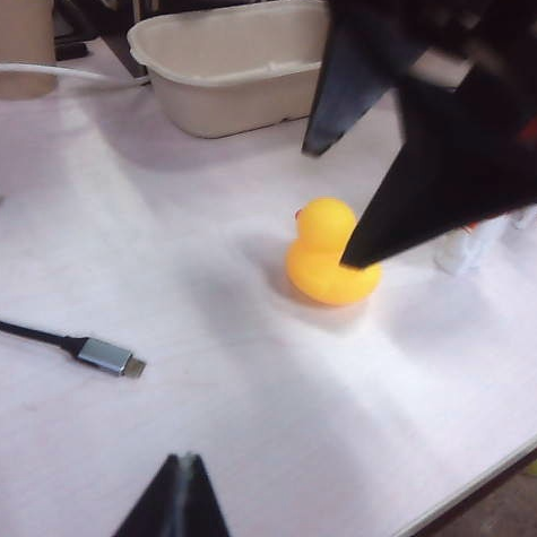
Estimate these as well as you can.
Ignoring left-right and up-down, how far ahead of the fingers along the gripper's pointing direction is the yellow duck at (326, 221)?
154 millimeters

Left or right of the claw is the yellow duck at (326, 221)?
right

